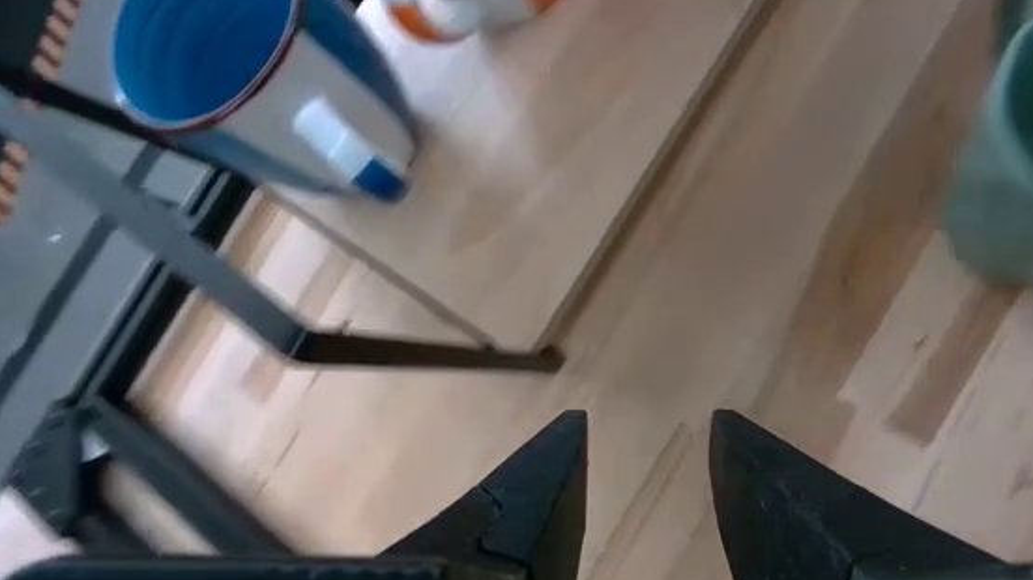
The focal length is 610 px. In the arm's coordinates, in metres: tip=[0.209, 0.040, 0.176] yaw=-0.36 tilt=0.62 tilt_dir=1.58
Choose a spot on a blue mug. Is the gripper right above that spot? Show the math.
Blue mug: pixel (204, 68)
Where the gripper would land: (724, 458)
Offset right in the picture: about -0.200 m
Offset up in the picture: about 0.161 m
Picture right, in the arm's axes = (cos(yaw), sin(yaw)) = (cos(-0.36), sin(-0.36)) = (0.936, -0.352)
Picture up, in the arm's axes = (-sin(yaw), cos(yaw)) = (0.352, 0.936)
Move = offset right * picture right + offset up * picture up = -0.200 * (0.936, -0.352) + 0.161 * (0.352, 0.936) = (-0.131, 0.221) m
Target = tip + move = (0.209, 0.040) + (-0.131, 0.221) = (0.078, 0.261) m
Distance to move = sqrt((-0.131)^2 + 0.221^2) = 0.257 m
Lined up (within 0.02 m)? 0.257 >= 0.02, so no
